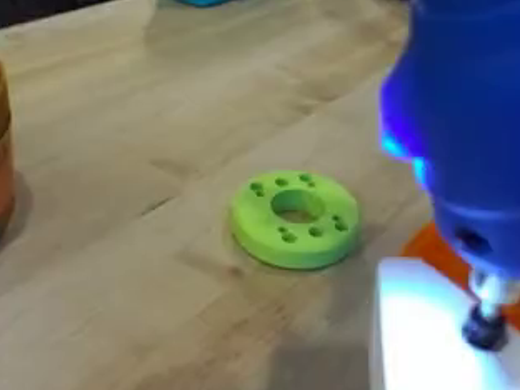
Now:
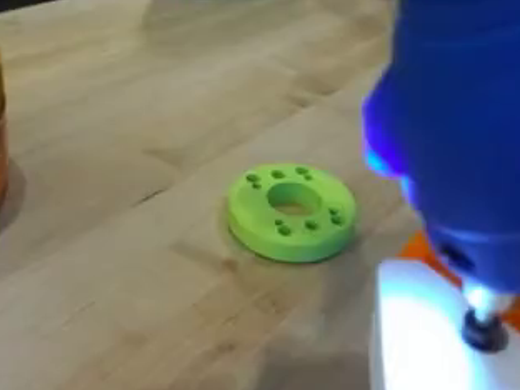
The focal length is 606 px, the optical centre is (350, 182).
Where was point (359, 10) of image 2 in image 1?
[360, 16]
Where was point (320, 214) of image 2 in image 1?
[324, 220]
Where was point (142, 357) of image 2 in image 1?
[149, 366]
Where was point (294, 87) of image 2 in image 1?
[297, 94]
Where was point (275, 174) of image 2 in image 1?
[279, 181]
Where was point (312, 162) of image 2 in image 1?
[315, 169]
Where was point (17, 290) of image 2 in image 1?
[25, 302]
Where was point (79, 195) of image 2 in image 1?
[85, 207]
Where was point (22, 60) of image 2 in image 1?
[26, 75]
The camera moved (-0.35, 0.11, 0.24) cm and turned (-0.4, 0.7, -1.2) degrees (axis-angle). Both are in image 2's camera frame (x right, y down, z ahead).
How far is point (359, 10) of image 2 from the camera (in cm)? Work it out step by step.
In image 1: (360, 16)
Lens distortion: small
Corrected for the turn = (360, 16) rotated by (0.4, -0.7, 1.2) degrees = (356, 12)
Disparity in x = 356 - 359 = -3 px, too small to triangulate
Depth ≈ 78.5 cm
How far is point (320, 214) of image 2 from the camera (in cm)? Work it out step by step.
In image 1: (324, 220)
Lens distortion: small
Corrected for the turn = (324, 220) rotated by (0.4, -0.7, 1.2) degrees = (316, 215)
Disparity in x = 316 - 320 = -4 px, too small to triangulate
Depth ≈ 40.9 cm
